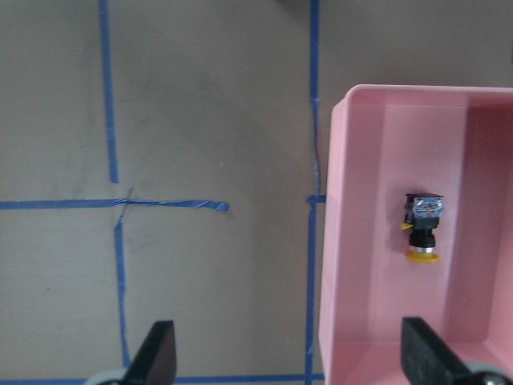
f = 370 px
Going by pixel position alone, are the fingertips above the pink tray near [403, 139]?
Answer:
no
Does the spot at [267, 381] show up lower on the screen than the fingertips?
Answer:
yes
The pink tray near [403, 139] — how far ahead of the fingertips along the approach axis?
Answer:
288 millimeters
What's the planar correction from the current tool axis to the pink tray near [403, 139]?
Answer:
156 millimeters right, then 91 millimeters up
